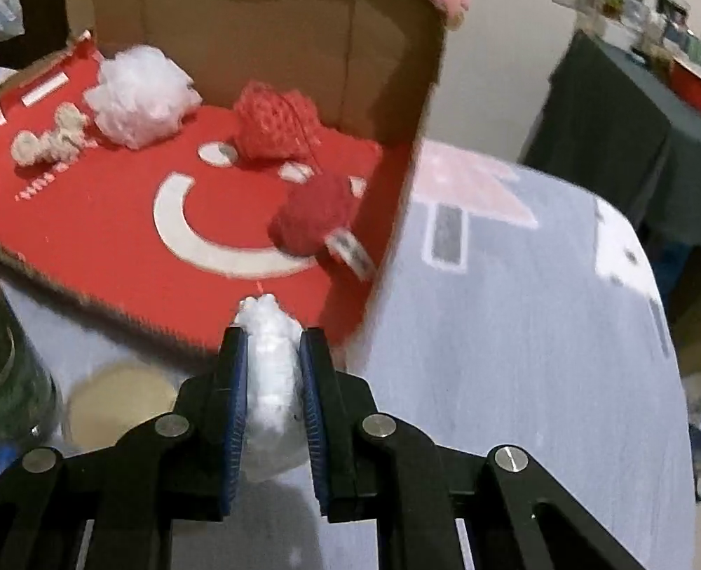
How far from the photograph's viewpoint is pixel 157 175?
29.6 centimetres

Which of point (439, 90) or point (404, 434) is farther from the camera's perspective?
point (439, 90)

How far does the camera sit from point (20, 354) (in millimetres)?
137

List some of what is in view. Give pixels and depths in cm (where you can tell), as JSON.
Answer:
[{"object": "red mesh puff", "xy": [278, 121]}, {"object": "red yarn ball", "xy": [313, 212], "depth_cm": 25.1}, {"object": "white mesh puff", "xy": [141, 96]}, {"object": "cream plush toy", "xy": [50, 142], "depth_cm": 26.9}]

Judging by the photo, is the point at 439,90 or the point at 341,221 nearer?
the point at 341,221

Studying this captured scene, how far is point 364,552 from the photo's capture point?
15.9 centimetres

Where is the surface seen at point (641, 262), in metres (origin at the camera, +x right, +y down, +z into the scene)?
(0.260, -0.010, 0.320)

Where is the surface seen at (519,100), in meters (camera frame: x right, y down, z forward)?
(0.550, -0.546, 1.198)

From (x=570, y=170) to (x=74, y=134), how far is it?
3.476 feet

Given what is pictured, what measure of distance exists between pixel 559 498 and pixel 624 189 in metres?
0.80

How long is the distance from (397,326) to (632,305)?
195 mm

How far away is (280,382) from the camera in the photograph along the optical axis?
112 mm

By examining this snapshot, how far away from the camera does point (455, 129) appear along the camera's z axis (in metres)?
1.32

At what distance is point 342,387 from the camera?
9.8 cm

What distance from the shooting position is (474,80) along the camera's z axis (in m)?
1.19

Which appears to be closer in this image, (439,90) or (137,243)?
(137,243)

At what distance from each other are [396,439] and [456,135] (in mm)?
1398

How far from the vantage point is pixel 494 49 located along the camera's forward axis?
1.10 meters
